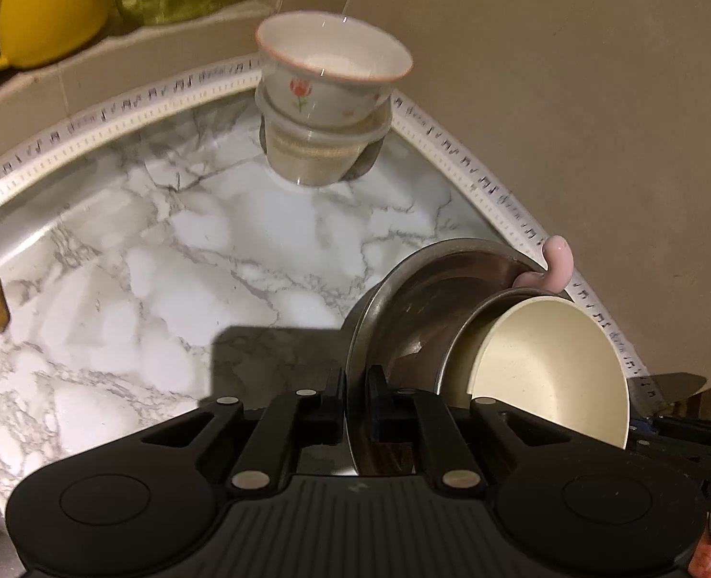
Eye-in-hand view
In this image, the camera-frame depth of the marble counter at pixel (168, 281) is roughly 224 mm.
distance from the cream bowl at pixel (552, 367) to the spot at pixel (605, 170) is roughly 141 mm
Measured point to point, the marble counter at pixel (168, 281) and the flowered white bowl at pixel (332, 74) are 169 mm apart.
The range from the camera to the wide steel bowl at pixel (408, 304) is 171 mm.
